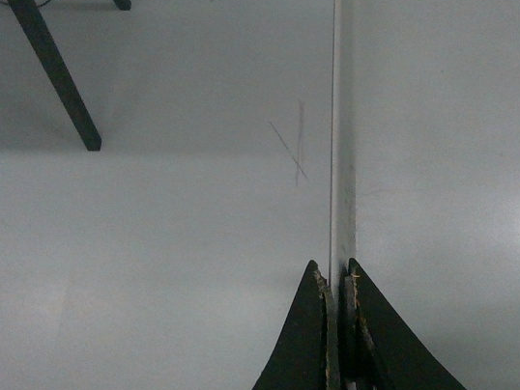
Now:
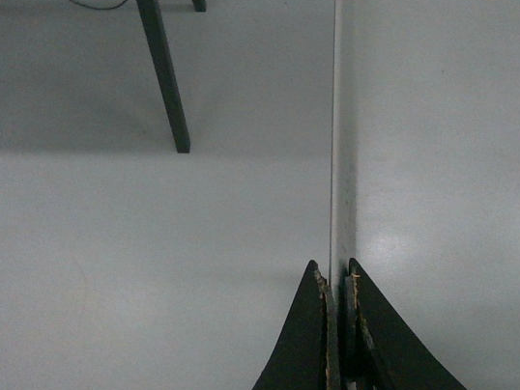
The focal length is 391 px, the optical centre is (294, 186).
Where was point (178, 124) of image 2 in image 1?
[81, 122]
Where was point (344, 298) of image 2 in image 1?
on the gripper
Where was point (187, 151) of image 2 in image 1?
[98, 148]
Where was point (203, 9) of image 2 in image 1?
[127, 7]
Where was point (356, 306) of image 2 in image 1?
on the gripper
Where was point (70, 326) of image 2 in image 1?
out of view
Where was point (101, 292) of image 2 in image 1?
out of view
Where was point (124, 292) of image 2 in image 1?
[20, 290]
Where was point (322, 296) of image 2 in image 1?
on the gripper
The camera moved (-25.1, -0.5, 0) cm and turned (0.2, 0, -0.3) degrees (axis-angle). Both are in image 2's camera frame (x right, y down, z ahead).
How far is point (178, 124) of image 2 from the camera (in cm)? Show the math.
Same point in image 1: (81, 122)
Lens distortion: small
Without the rotation = (81, 122) rotated by (-0.2, 0, 0.3) degrees = (81, 122)
Parallax in x = 81 - 178 = -97 px
Pixels from centre = 81 - 294 = -213 px
Depth = (focal length · move right - pixels from centre · move ahead) / parallax = (391 · (-25.1) - (-213) · 0) / (-97) = (-9814.1 - 0) / (-97) = -9814.1 / (-97) = 101.2 cm
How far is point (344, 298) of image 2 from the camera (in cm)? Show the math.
Same point in image 1: it moves with the camera, so can't triangulate
Estimated depth ≈ 8.7 cm
